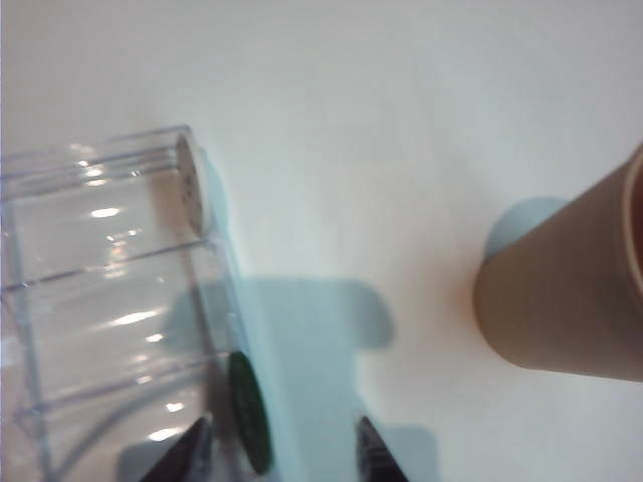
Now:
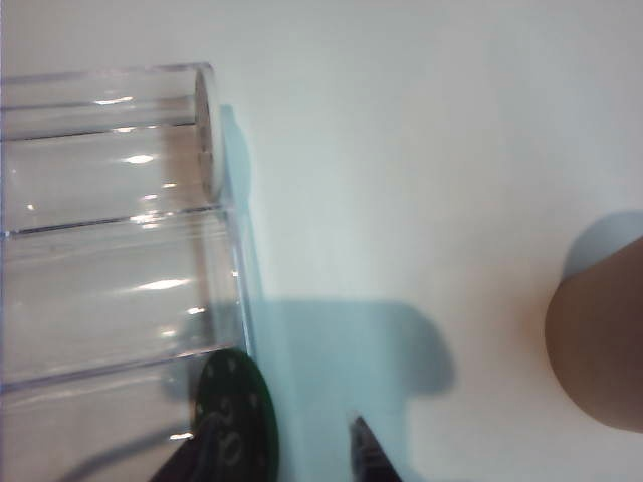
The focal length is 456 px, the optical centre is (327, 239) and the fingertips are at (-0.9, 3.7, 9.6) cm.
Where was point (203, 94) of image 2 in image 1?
[187, 152]
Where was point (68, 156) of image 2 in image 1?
[67, 210]
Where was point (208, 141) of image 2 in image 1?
[195, 191]
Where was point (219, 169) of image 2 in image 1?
[207, 214]
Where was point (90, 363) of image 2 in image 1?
[112, 379]
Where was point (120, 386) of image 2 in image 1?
[139, 394]
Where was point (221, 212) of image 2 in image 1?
[209, 244]
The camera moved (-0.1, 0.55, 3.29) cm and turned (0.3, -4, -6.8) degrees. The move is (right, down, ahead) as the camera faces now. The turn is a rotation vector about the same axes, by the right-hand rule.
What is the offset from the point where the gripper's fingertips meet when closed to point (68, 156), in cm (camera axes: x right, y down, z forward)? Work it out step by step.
Match in image 1: (67, 210)
Lens distortion: small
Without the rotation = (67, 210) rotated by (-0.3, 4, 6.8) degrees = (113, 186)
Disparity in x = 113 - 68 = 45 px
Pixels from centre = 113 - 327 = -214 px
Depth = (focal length * move right - pixels from centre * move ahead) / disparity = (456 * (-0.1) - (-214) * 3.29) / 45 = (-45.6 - (-704.06)) / 45 = 658.46 / 45 = 14.6 cm
Right of the camera = (x - centre x) * depth / focal length = (68 - 327) * 14.6 / 456 = -8.3 cm
Down from the camera = (y - centre y) * depth / focal length = (156 - 239) * 14.6 / 456 = -2.7 cm
From the fingertips = (right, down, depth) - fingertips = (-8.3, -2.7, 14.6) - (-0.9, 3.7, 9.6) = (-7.4, -6.4, 5.0) cm
Would closing now pinch that exact spot? no
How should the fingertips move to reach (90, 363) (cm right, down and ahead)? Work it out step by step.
Match in image 1: (112, 379)
Lens distortion: small
Without the rotation = (112, 379) rotated by (-0.3, 4, 6.8) degrees = (135, 353)
Disparity in x = 135 - 90 = 45 px
Pixels from centre = 135 - 327 = -192 px
Depth = (focal length * move right - pixels from centre * move ahead) / disparity = (456 * (-0.1) - (-192) * 3.29) / 45 = (-45.6 - (-631.68)) / 45 = 586.08 / 45 = 13.0 cm
Right of the camera = (x - centre x) * depth / focal length = (90 - 327) * 13.0 / 456 = -6.8 cm
Down from the camera = (y - centre y) * depth / focal length = (363 - 239) * 13.0 / 456 = 3.5 cm
From the fingertips = (right, down, depth) - fingertips = (-6.8, 3.5, 13.0) - (-0.9, 3.7, 9.6) = (-5.9, -0.2, 3.4) cm
Would closing now pinch that exact spot? no
